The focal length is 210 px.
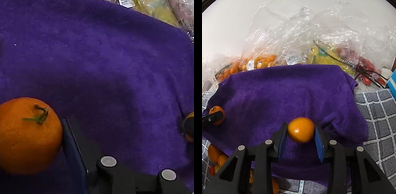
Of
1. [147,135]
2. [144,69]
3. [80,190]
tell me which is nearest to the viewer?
[80,190]

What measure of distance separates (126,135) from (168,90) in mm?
104

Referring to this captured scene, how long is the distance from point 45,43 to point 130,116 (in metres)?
0.106

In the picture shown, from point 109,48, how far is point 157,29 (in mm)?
92

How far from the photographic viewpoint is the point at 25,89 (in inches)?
6.02

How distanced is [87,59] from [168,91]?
11.7 cm

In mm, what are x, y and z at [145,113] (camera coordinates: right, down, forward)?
(51, 17, 213)

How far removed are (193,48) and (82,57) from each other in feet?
0.651

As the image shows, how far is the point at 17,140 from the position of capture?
9.3cm

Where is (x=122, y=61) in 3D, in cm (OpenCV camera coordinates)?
(3.0, -3.9, 23.5)

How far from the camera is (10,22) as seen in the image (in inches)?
6.76

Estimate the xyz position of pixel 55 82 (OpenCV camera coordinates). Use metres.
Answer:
(-0.034, -0.012, 0.171)

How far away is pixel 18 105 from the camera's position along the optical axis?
10.5cm

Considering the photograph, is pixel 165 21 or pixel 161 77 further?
pixel 165 21

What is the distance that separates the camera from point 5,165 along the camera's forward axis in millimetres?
98

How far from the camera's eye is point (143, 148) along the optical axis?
0.621 feet

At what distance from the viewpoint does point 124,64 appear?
234 millimetres

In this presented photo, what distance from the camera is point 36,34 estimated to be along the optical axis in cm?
18.6

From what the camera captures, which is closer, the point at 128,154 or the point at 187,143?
the point at 128,154

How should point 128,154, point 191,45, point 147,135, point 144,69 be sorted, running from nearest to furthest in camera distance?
1. point 128,154
2. point 147,135
3. point 144,69
4. point 191,45

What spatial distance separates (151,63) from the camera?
0.867ft

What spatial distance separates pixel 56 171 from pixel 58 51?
0.358 ft
